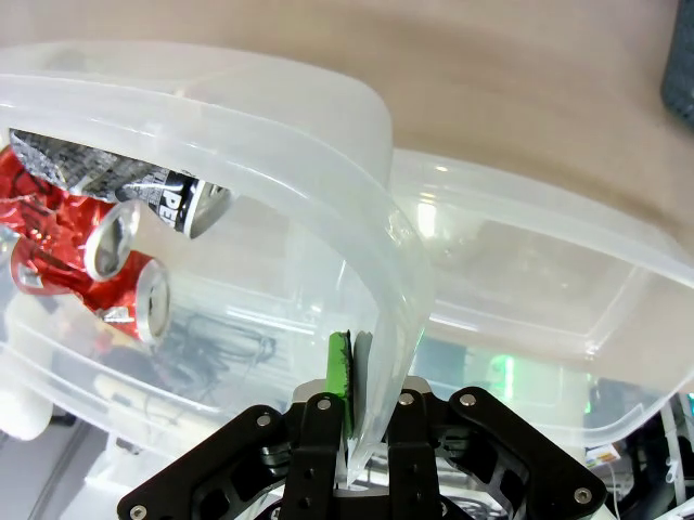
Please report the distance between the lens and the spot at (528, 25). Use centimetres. 19.9 cm
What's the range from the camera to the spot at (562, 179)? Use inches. 10.2 in
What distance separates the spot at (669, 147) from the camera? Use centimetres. 21.5 cm
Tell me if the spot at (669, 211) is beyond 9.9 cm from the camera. Yep
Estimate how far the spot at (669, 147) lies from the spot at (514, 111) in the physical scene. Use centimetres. 13.1 cm
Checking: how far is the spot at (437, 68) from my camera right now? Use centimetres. 23.5 cm
